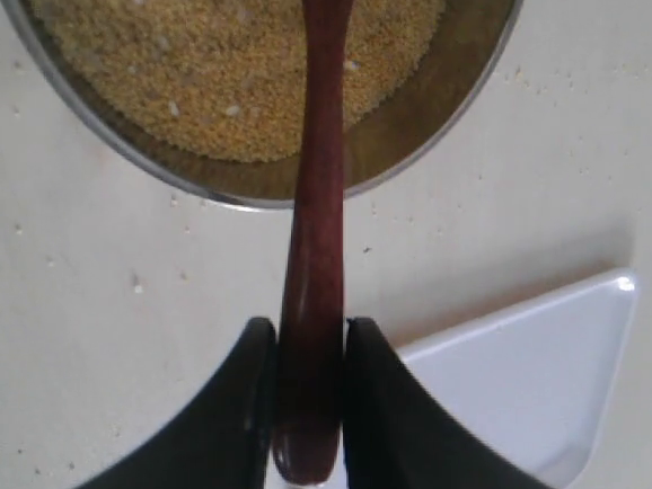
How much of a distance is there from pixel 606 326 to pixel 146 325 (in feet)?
1.082

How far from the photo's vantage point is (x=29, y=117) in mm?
165

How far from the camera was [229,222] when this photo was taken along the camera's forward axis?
0.216 m

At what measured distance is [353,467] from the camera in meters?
0.100

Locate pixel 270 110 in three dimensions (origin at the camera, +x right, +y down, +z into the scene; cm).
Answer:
(-1.6, -3.9, 16.1)

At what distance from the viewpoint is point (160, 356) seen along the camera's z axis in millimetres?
224

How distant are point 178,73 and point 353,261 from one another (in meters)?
0.139

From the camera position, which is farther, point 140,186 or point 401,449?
point 140,186

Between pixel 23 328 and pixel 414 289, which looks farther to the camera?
pixel 414 289

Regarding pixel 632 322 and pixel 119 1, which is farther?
pixel 632 322

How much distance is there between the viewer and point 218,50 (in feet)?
0.474

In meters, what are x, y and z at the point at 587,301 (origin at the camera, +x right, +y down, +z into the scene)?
(0.173, 0.037, 0.380)

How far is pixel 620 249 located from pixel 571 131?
0.392 feet

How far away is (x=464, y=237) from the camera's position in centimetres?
29.2

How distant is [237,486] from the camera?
0.064m

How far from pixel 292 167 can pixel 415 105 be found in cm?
4.4

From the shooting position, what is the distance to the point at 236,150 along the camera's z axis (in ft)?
0.509
